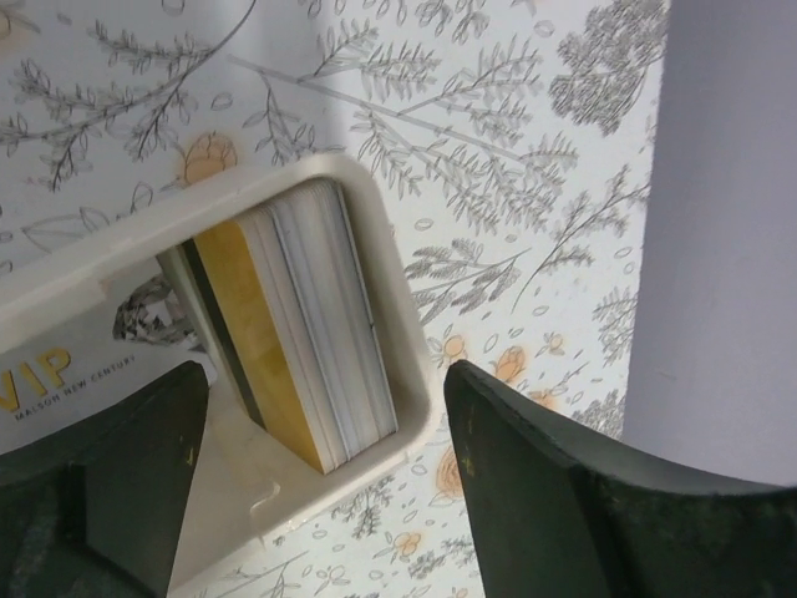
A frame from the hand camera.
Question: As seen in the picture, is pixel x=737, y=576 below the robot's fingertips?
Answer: yes

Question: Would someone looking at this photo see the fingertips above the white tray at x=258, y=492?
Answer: yes

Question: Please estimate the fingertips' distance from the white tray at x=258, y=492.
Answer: 0.043 m

